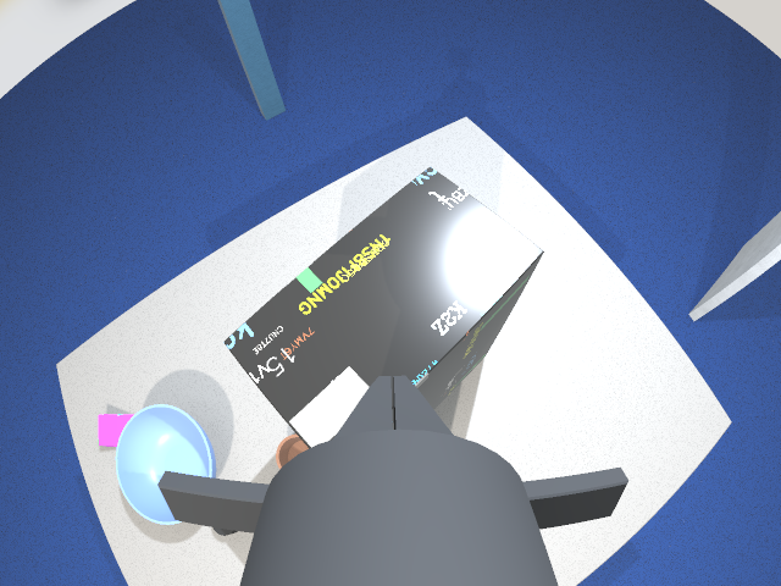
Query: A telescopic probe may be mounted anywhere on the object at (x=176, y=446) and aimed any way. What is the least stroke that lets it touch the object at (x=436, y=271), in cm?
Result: 11.6 centimetres
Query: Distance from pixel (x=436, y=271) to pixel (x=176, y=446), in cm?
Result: 38.2 centimetres
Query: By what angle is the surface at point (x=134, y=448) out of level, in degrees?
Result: 63°
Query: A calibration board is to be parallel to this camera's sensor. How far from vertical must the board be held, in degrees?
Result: 66°
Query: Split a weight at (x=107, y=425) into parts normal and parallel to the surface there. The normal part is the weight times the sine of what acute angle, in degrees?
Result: 71°
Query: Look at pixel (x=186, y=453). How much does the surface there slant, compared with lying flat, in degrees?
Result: 0°
